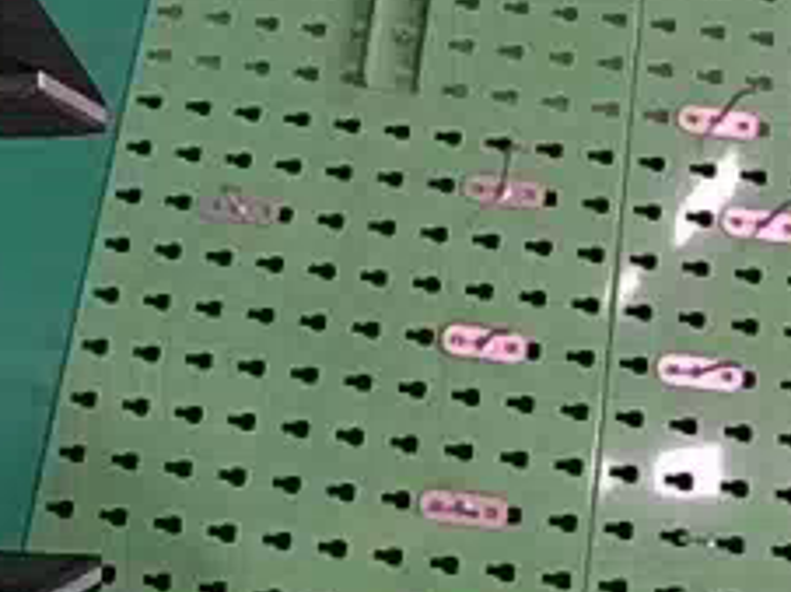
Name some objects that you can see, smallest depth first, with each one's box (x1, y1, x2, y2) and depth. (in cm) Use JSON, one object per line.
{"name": "pink pegboard hook", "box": [420, 490, 511, 529], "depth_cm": 68.1}
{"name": "pink pegboard hook", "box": [658, 354, 752, 392], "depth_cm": 69.9}
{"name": "pink pegboard hook", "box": [441, 322, 536, 364], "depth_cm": 69.9}
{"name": "pink pegboard hook", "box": [466, 175, 550, 210], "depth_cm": 72.6}
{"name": "pink pegboard hook", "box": [200, 186, 284, 228], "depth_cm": 72.9}
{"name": "pink pegboard hook", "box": [679, 105, 763, 140], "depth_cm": 73.9}

